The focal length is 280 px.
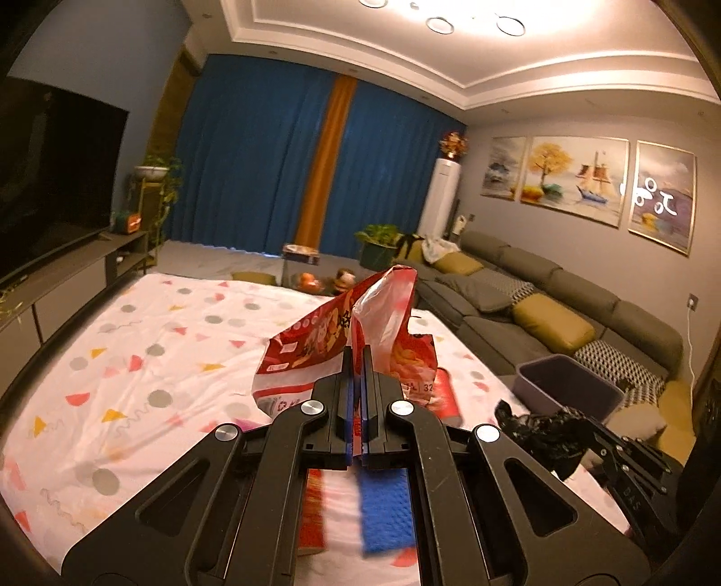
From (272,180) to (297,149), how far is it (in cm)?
45.5

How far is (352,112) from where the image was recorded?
2818 millimetres

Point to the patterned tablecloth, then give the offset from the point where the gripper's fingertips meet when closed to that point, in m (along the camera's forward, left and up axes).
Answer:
(149, 352), offset (0.171, 0.298, -0.059)

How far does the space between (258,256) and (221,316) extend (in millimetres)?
2696

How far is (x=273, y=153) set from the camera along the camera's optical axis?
9.042 feet

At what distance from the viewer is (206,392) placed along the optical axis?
0.926ft

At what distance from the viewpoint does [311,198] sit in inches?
119.55

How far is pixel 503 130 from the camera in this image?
257.7cm

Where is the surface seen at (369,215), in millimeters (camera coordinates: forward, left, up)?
(3327, -151, 883)

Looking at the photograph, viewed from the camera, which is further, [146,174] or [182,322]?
[146,174]

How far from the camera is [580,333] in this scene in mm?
1291

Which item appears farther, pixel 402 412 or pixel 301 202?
pixel 301 202

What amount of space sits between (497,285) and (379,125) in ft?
7.699

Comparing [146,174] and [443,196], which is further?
[443,196]

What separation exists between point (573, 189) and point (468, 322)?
5.330 ft

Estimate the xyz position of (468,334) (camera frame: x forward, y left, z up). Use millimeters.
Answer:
(1590, -687, -295)

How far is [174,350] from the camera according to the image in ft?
1.080

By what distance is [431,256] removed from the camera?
2.753 m
